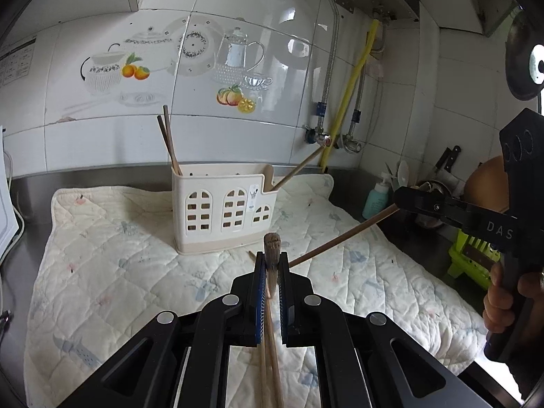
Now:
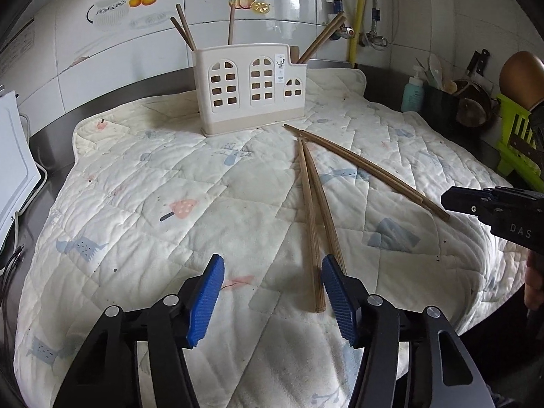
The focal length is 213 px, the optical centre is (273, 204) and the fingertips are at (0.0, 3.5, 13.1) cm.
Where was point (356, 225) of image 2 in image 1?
[295, 368]
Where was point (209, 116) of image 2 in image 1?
[182, 237]
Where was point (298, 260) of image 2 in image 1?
[252, 394]
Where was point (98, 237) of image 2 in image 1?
[97, 351]
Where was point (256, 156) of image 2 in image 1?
[222, 292]
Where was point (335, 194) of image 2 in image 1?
[282, 344]
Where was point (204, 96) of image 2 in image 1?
[180, 220]
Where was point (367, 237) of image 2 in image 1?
[302, 377]
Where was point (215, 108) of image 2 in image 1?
[188, 232]
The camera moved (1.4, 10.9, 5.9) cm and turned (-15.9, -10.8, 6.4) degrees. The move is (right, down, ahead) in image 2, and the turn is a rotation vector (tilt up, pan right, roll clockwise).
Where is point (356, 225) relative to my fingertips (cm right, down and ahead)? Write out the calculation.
Match in image 1: (295, 368)
Lens distortion: too large to triangulate
Depth ≈ 16.6 cm
Right of the camera ≈ 6.8 cm
Down from the camera ≈ 1.7 cm
Offset = (right, down, depth) - fingertips = (6.8, 1.7, 16.6) - (0.0, 3.5, 13.1) = (6.8, -1.8, 3.5) cm
Between the fingers? no
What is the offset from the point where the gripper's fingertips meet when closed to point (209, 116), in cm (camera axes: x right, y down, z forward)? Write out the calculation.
Match in image 1: (182, 237)
Lens distortion: too large to triangulate
Depth ≈ 29.7 cm
Right of the camera ≈ -9.9 cm
Down from the camera ≈ -13.6 cm
Offset = (right, down, depth) - fingertips = (-9.9, -13.6, 29.7) - (0.0, 3.5, 13.1) = (-9.9, -17.1, 16.6) cm
Between the fingers? no
